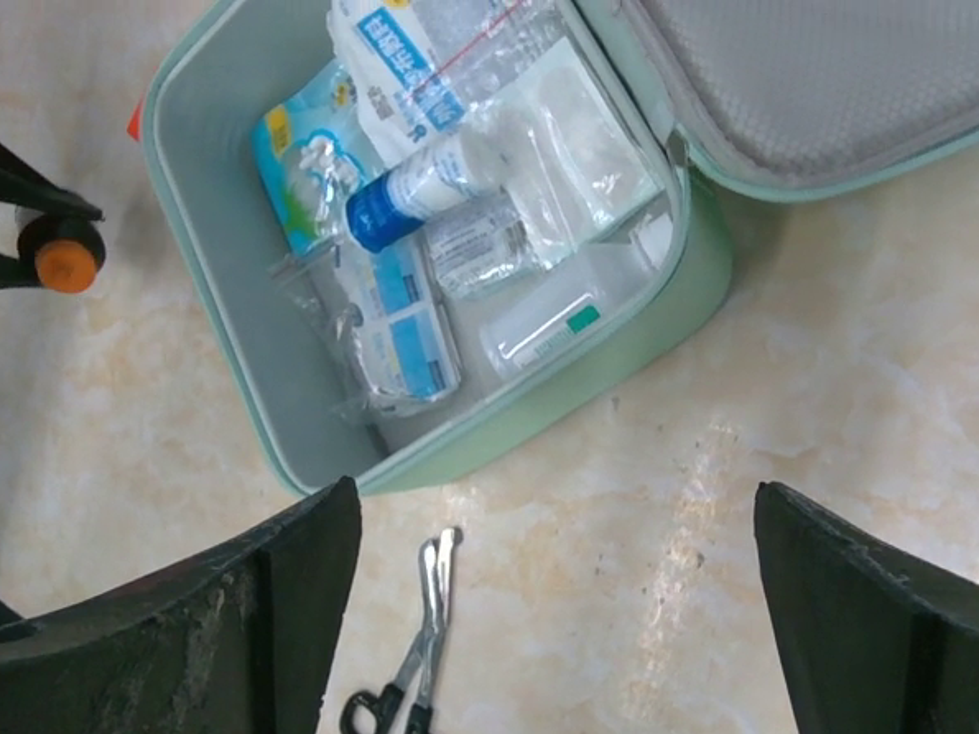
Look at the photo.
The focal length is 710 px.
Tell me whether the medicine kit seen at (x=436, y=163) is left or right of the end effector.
Left.
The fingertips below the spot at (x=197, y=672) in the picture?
No.
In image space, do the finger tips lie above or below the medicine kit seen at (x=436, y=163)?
Below.
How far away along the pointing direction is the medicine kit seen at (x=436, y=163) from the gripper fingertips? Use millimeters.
Around 214 millimeters.
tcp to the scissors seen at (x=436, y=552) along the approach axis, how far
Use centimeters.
Around 10.7 centimeters.
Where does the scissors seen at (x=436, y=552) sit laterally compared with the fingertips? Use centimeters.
Left by 7.1 centimeters.
